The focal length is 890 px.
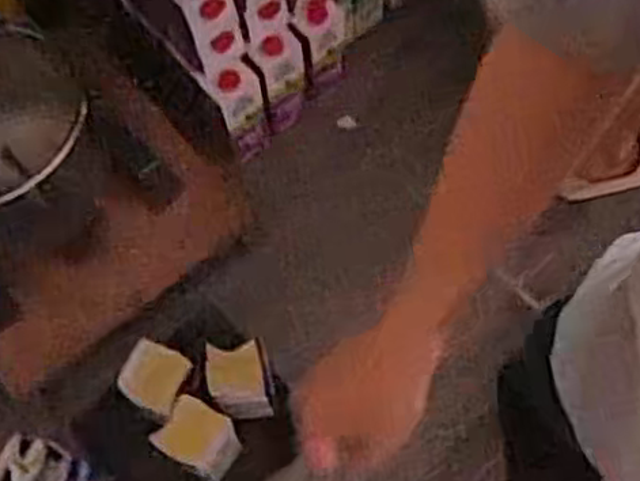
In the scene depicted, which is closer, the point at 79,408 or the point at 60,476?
the point at 60,476

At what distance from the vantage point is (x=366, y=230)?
160.2 centimetres

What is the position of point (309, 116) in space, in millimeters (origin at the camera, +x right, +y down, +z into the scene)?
(-17, -209, 1474)

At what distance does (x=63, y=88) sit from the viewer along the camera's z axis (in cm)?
114.3

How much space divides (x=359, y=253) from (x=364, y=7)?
0.43m

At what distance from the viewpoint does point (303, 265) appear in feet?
5.06

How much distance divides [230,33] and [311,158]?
0.954ft

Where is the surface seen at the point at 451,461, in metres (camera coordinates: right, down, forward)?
(0.191, 0.317, 1.283)

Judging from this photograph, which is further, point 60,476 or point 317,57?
point 317,57

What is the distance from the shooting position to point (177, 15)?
1267mm

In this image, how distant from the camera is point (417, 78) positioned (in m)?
1.58

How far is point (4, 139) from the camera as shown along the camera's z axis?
111.4cm

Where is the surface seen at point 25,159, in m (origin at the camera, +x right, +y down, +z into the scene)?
(-0.375, -0.104, 1.145)

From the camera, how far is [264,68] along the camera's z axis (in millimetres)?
1374

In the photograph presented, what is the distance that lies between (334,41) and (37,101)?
19.71 inches

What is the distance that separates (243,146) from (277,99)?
0.09m

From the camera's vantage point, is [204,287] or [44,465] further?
[204,287]

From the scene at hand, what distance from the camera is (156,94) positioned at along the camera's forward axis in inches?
51.79

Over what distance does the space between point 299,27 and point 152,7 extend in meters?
0.24

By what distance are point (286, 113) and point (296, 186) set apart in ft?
0.43

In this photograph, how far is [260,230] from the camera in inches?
58.79
